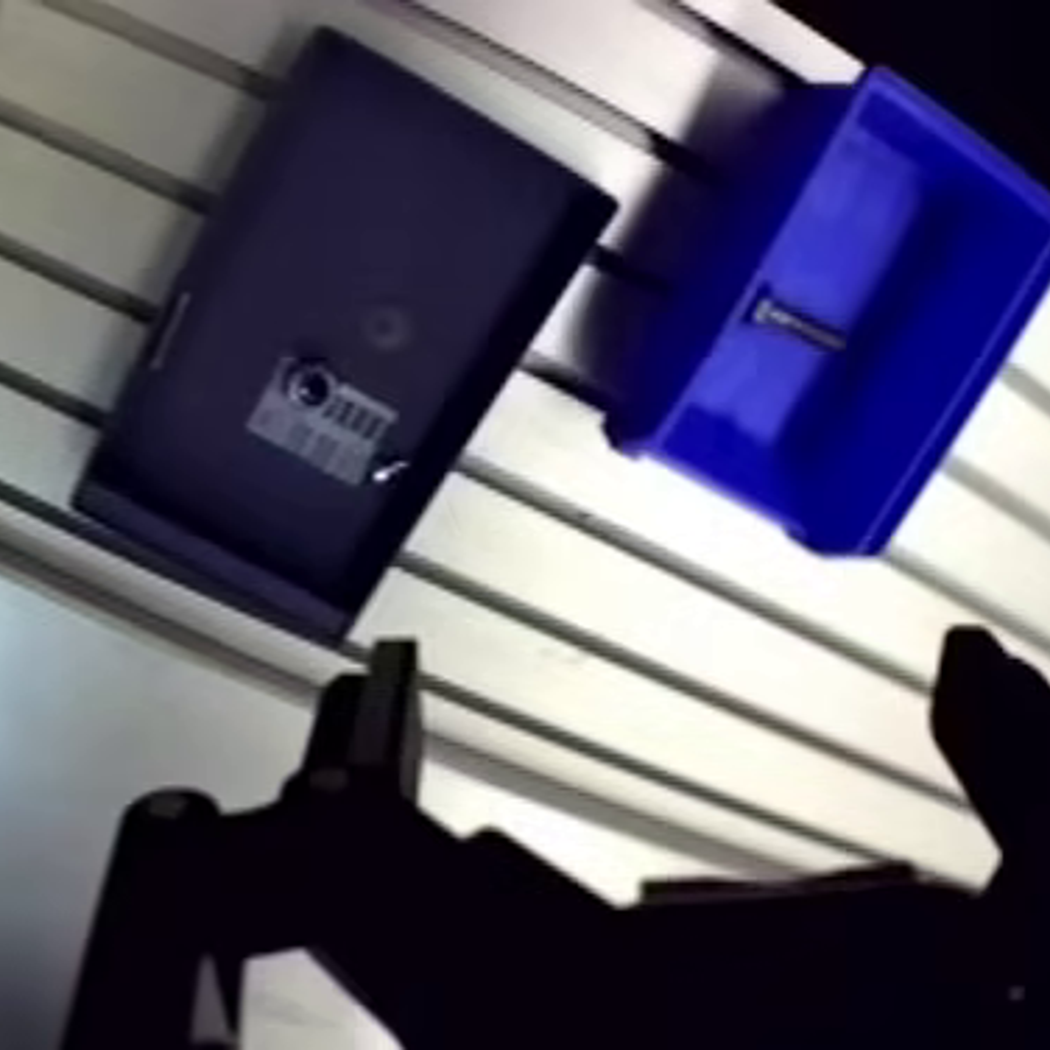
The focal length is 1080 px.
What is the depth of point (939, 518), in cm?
46.0
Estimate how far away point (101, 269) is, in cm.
39.6
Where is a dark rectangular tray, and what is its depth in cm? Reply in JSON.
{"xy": [403, 222], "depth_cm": 39.2}
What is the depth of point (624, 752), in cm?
50.4
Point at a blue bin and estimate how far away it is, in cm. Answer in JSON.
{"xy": [973, 378], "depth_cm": 36.1}
